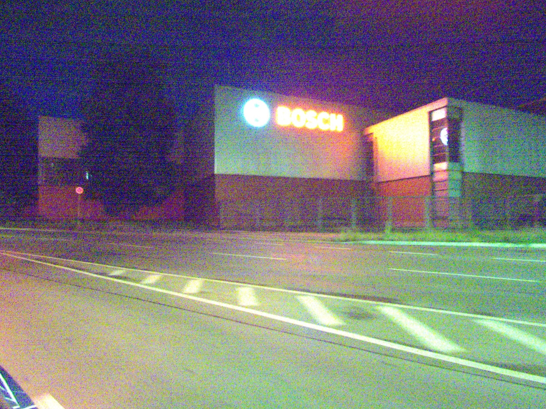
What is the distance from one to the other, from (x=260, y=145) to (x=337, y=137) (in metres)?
7.99

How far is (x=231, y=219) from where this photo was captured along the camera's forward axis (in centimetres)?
2918

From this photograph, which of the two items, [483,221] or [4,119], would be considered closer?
[483,221]

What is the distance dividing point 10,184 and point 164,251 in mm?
40477

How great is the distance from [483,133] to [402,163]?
636 centimetres

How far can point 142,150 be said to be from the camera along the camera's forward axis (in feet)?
105

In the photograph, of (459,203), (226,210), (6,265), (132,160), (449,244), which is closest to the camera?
(6,265)

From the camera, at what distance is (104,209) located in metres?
40.0

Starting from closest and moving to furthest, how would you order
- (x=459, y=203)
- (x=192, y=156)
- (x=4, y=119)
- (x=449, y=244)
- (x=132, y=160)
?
(x=449, y=244), (x=459, y=203), (x=132, y=160), (x=192, y=156), (x=4, y=119)

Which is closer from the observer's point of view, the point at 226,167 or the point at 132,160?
the point at 226,167

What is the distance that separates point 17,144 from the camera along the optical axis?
44.5 m

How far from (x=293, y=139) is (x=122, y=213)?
22240 mm

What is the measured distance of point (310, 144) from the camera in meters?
32.5

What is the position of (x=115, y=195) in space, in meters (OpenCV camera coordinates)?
(-15.16, -0.83, 34.03)

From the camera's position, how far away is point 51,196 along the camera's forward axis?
38.0 meters

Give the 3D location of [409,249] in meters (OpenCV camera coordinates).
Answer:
(5.03, 1.62, 12.80)

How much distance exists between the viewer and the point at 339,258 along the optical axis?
1058 cm

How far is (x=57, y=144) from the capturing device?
38306mm

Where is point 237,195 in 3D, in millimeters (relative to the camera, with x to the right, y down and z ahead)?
(-2975, -730, 29507)

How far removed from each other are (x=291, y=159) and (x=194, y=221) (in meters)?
12.7

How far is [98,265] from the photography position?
383 inches

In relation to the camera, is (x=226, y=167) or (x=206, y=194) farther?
(x=206, y=194)

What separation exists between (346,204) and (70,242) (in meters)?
23.9
